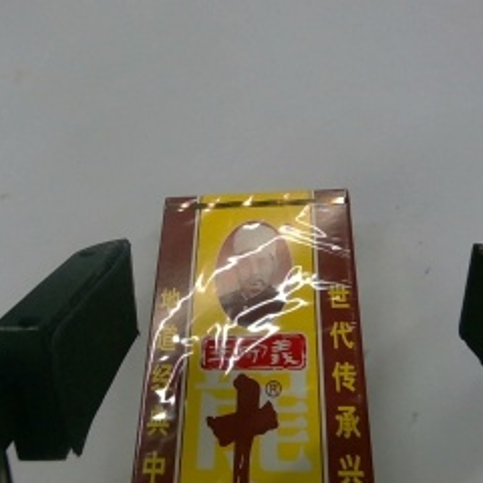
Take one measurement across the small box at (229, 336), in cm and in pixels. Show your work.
Actual span ≈ 5.8 cm
Edges: (149, 336), (361, 336)
Apparent span = 361 - 149 = 212 px
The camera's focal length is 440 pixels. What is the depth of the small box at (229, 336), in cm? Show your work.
Distance from the camera = focal length * actual span / apparent span = 440 * 5.8 / 212 = 12.0 cm
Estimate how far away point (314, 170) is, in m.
0.168
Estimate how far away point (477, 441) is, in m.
0.123
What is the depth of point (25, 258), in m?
0.165
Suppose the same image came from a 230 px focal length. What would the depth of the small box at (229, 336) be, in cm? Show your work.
Distance from the camera = focal length * actual span / apparent span = 230 * 5.8 / 212 = 6.3 cm
